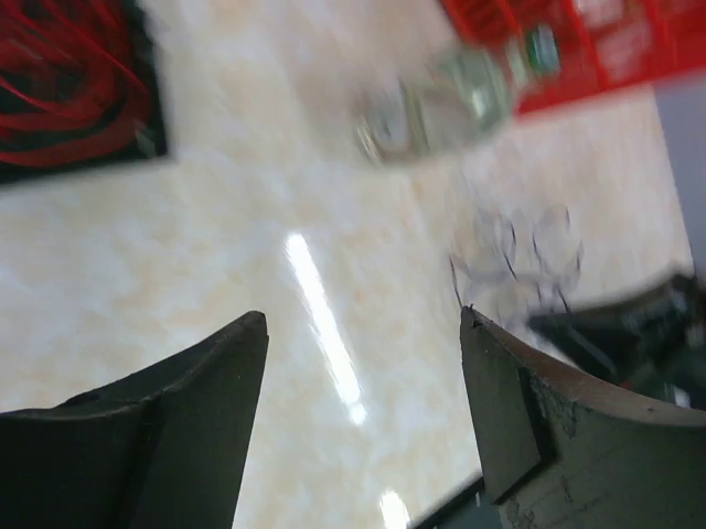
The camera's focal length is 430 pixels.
the spot at pixel 216,261 camera depth: 308 mm
the spot at pixel 478,224 vs the spot at pixel 619,133 farther: the spot at pixel 619,133
distance from camera to the spot at pixel 574,462: 67 mm
the spot at pixel 19,397 z distance from camera: 253 mm
the spot at pixel 478,224 to the spot at pixel 216,261 dist: 250 mm
depth to the spot at pixel 212,483: 97 mm
est. distance the spot at pixel 387,165 to the spot at pixel 574,462: 323 mm
